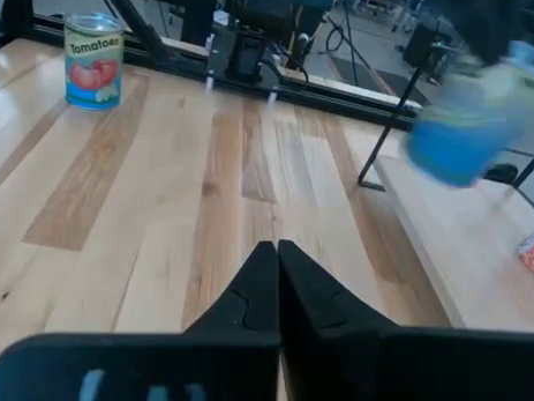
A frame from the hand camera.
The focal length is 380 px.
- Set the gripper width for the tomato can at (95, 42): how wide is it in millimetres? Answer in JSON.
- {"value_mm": 65}
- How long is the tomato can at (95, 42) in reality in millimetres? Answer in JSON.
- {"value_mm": 112}
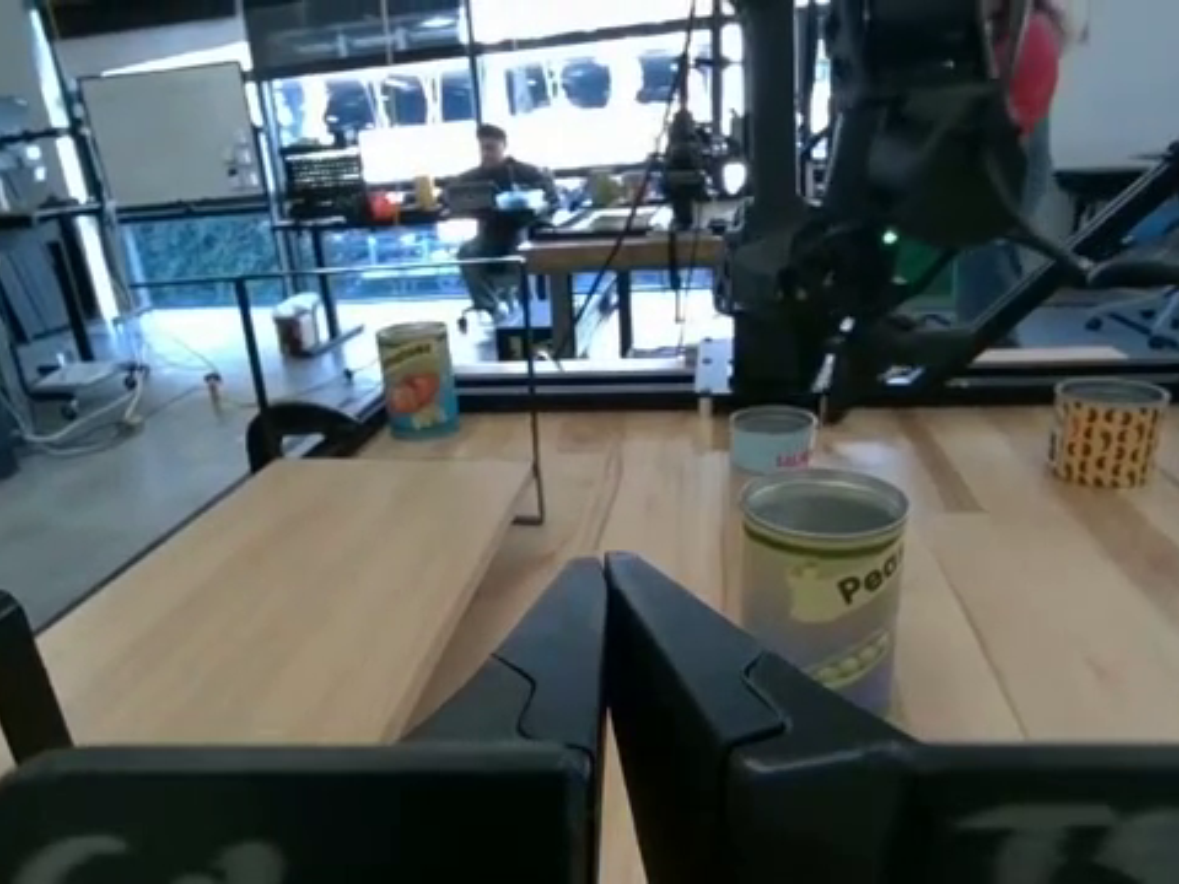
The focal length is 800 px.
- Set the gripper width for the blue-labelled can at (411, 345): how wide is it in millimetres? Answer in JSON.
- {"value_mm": 64}
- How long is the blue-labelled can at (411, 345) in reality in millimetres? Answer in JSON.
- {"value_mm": 100}
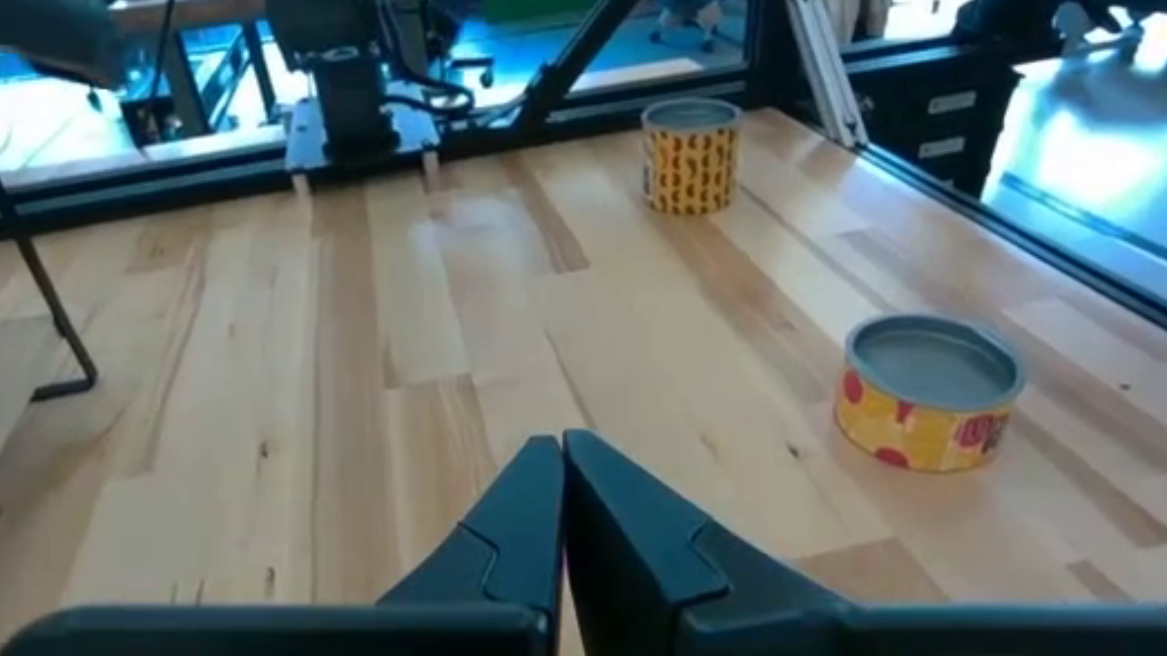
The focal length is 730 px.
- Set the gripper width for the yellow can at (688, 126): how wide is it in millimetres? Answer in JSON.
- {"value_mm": 58}
